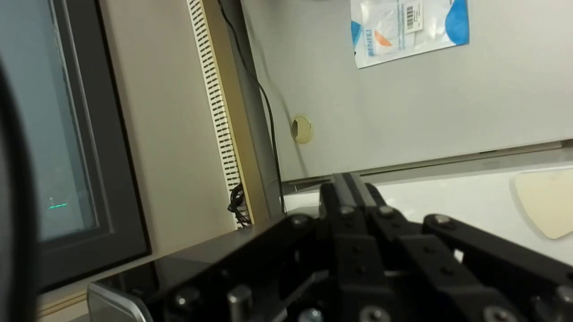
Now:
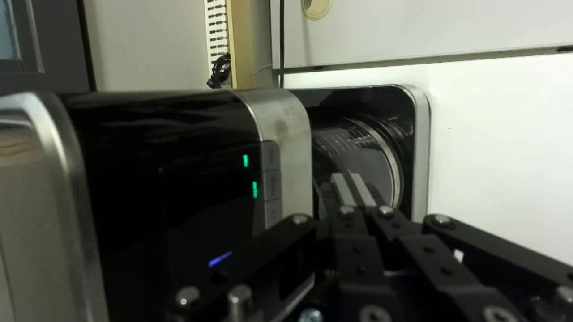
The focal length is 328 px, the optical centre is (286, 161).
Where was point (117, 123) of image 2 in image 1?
hidden
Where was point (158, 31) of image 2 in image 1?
[188, 179]
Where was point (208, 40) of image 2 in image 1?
[225, 174]
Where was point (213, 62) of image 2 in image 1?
[230, 190]
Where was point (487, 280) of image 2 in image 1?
on the gripper
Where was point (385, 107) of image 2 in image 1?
hidden
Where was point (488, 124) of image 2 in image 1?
hidden
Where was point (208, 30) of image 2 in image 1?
[224, 167]
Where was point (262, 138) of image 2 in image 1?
hidden
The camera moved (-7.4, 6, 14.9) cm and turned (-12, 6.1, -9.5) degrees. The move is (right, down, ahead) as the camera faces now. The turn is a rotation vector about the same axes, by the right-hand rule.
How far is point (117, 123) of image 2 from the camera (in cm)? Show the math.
Same point in image 1: hidden, so can't triangulate
Depth by eye ≈ 12.6 cm
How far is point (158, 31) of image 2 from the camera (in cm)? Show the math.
Same point in image 1: (188, 179)
Lens distortion: small
Without the rotation = (188, 179) rotated by (12, -6.1, 9.5) degrees = (151, 89)
Shift in y = 89 - 31 = 58 px
Pixels from centre = 89 - 161 = -72 px
Depth = (focal length × move down - pixels from centre × move ahead) / shift = (328 × 6 - (-72) × 14.9) / 58 = (1968 - (-1072.8)) / 58 = 3040.8 / 58 = 52.4 cm
